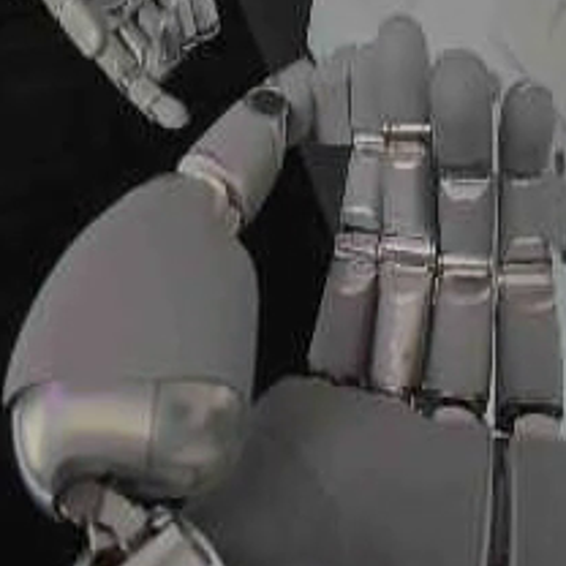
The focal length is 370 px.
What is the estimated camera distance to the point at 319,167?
45.9cm

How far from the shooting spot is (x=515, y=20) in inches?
5.21

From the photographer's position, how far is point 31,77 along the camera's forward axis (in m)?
0.95

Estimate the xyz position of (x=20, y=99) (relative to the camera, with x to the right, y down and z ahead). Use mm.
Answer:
(-829, -407, 919)

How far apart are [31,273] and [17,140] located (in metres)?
0.36

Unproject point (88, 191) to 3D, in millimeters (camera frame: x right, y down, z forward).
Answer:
(-498, -165, 859)

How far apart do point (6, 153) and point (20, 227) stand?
220 millimetres

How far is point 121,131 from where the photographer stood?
0.93 meters

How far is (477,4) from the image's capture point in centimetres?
15.3

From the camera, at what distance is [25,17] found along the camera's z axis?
1.05 metres

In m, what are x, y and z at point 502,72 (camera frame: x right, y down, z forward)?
(0.113, -0.081, 0.154)

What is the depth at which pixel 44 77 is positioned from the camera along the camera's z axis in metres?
0.96

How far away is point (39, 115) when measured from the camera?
91.1 cm

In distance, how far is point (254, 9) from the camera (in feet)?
1.80
